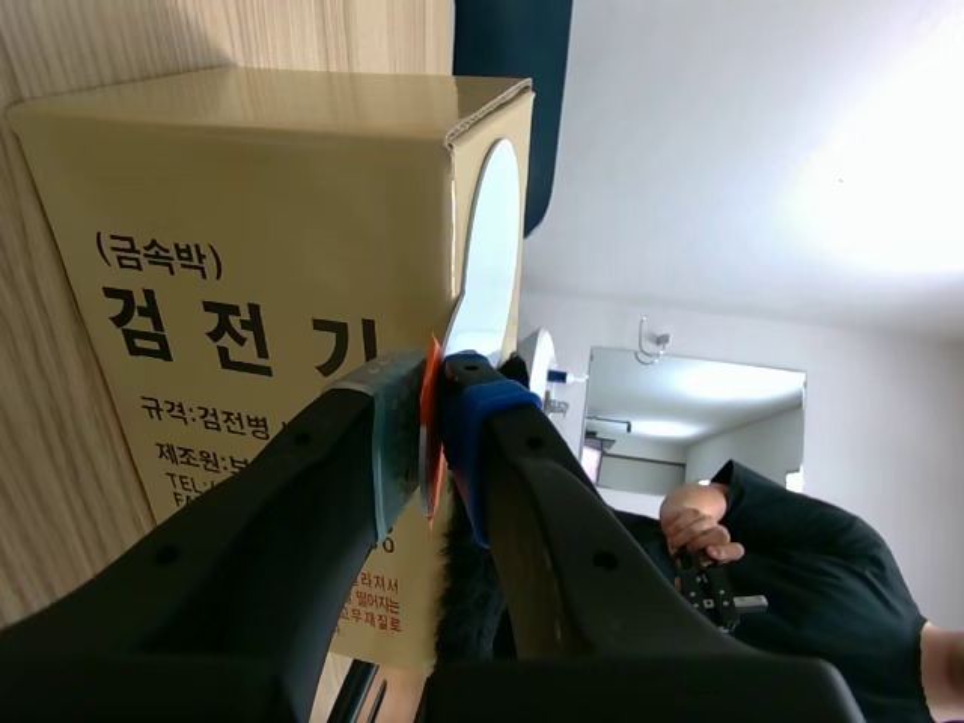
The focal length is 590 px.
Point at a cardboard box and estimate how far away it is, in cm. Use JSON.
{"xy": [259, 225], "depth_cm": 12.6}
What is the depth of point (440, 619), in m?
0.180
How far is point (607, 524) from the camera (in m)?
0.073
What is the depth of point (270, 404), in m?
0.153
